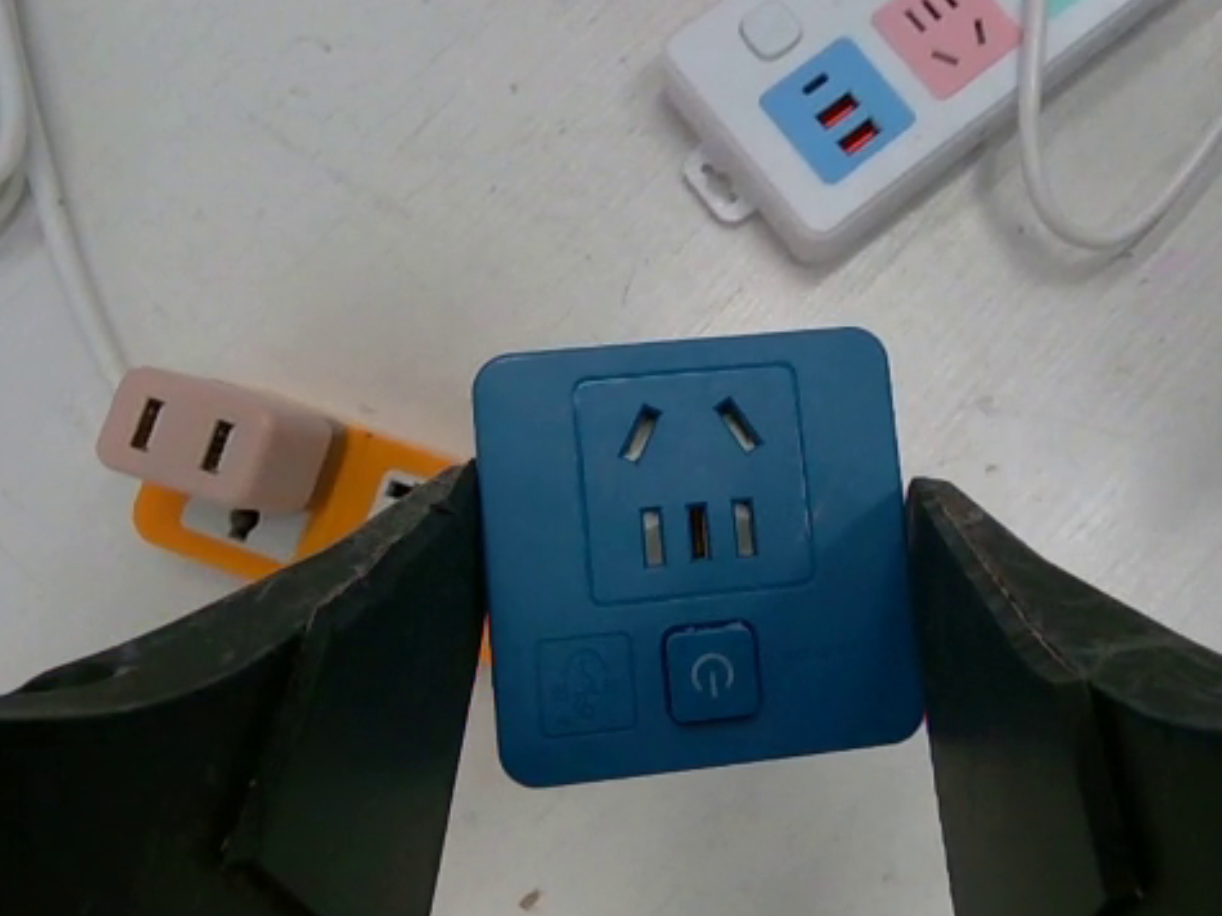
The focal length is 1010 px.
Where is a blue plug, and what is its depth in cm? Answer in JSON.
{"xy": [698, 546], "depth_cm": 13.9}
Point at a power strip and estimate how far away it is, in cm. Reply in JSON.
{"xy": [847, 75], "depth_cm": 29.5}
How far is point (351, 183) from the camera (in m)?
0.32
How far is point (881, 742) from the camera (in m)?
0.14
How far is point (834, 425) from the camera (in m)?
0.14
